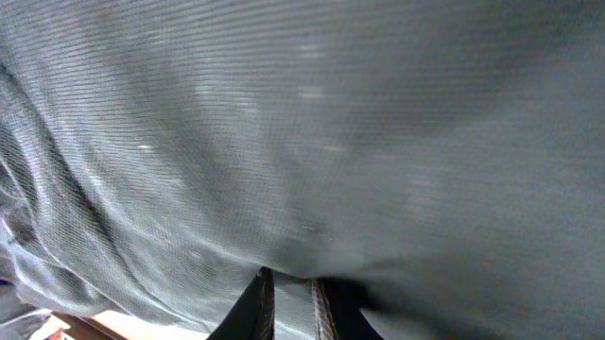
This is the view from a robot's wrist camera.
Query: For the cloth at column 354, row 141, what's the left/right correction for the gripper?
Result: 1.1 cm to the right.
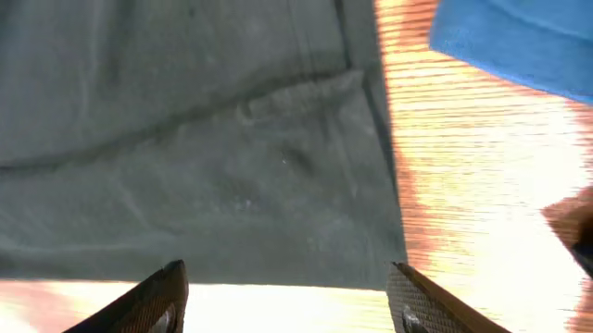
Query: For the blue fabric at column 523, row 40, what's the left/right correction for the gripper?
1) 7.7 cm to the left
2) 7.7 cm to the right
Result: 2
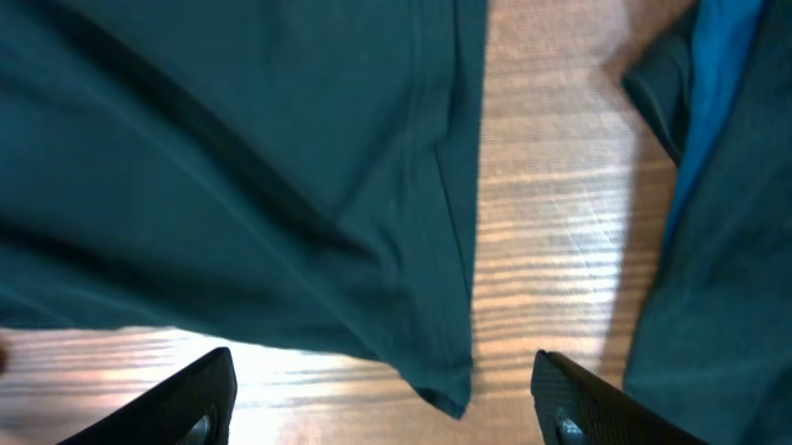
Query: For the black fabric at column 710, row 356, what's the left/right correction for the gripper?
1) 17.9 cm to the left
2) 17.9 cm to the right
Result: 2
